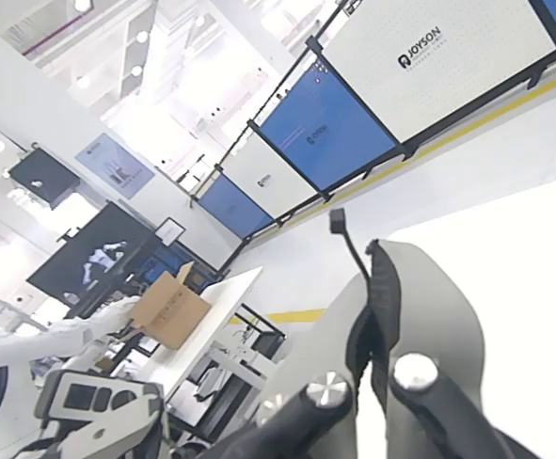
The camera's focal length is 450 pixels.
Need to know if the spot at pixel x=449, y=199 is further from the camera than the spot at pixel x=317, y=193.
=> No.
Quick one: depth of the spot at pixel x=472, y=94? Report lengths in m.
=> 2.55 m.
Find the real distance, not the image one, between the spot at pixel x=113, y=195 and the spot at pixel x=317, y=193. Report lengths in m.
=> 2.34 m.
